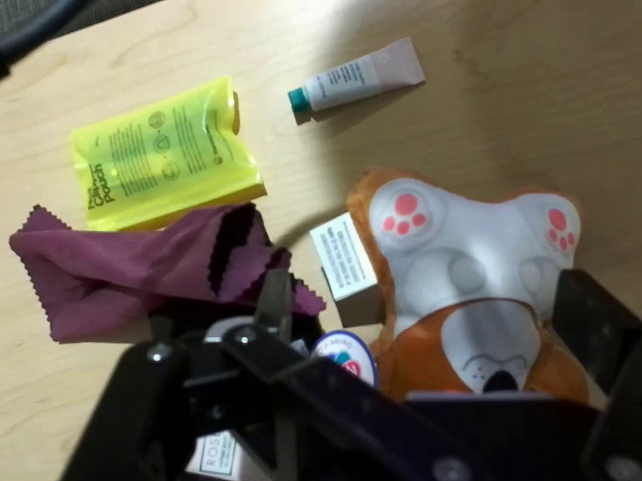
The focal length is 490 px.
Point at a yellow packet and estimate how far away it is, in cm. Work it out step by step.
Location: (166, 162)
Edge pixels: (81, 185), (237, 138)
Span in pixels = sqrt((237 - 81)^2 + (185 - 138)^2) = 163 px
Physical span ≈ 8.9 cm
Distance from the camera = focal length * physical span / span in pixels = 490 * 8.9 / 163 = 26.8 cm
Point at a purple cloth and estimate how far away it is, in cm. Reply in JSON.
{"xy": [106, 274], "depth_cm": 20.9}
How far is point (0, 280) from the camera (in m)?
0.277
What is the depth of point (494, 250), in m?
0.185
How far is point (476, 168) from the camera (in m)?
0.244
